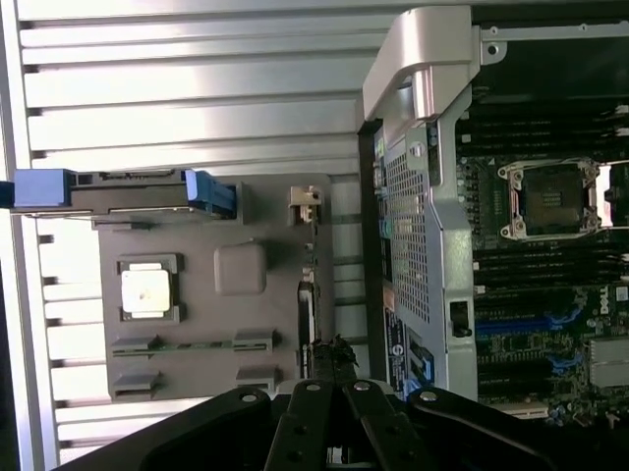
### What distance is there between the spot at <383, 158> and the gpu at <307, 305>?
13.9 centimeters

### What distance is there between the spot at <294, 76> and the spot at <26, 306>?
33.6 centimeters

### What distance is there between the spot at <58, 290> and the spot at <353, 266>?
28.3 centimeters

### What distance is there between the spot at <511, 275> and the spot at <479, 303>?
4.1 centimeters

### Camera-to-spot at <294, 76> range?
36.6 centimeters

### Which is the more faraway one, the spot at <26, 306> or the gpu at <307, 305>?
The spot at <26, 306>

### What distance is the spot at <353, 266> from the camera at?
37.6 centimeters

